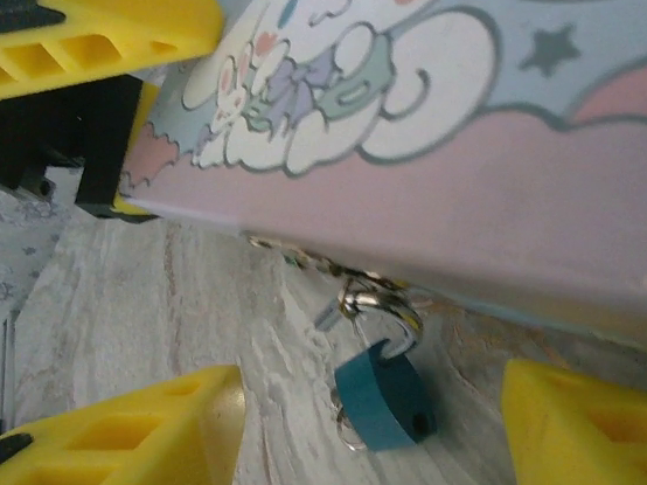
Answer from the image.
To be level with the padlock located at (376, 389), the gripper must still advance 0.4 inches.
